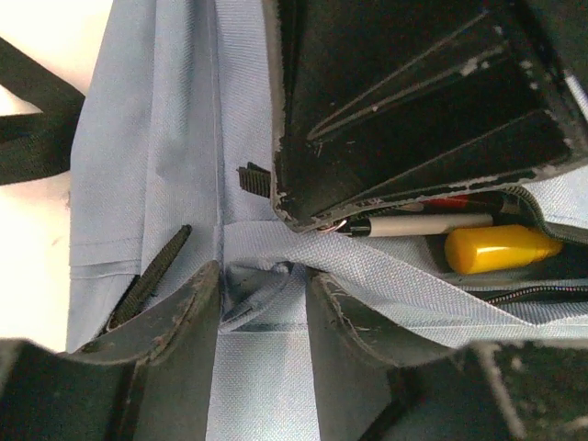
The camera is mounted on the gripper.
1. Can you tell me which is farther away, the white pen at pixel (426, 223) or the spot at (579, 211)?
The white pen at pixel (426, 223)
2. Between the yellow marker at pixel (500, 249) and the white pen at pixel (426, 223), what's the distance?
~3.4 cm
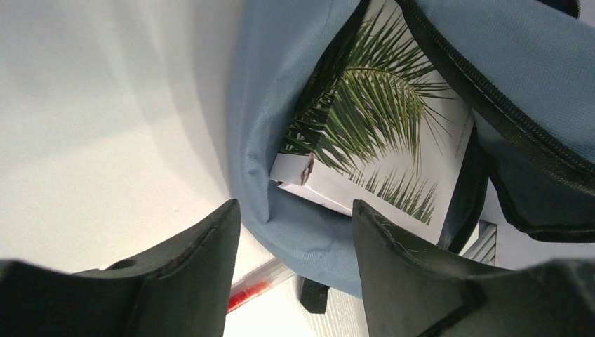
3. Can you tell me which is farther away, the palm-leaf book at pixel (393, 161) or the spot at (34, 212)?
The palm-leaf book at pixel (393, 161)
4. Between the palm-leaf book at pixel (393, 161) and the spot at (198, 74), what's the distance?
~14.8 cm
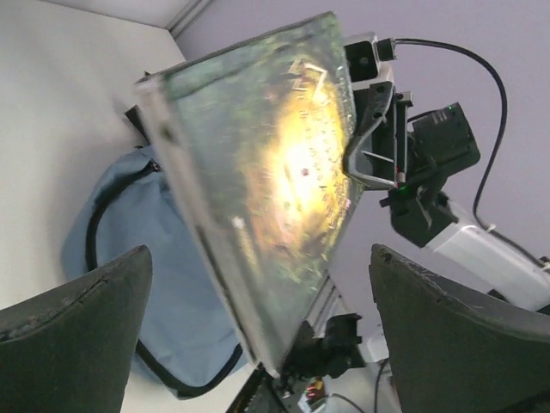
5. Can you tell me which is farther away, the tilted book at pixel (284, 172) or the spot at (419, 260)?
The spot at (419, 260)
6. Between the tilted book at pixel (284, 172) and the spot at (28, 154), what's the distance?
~41.0 cm
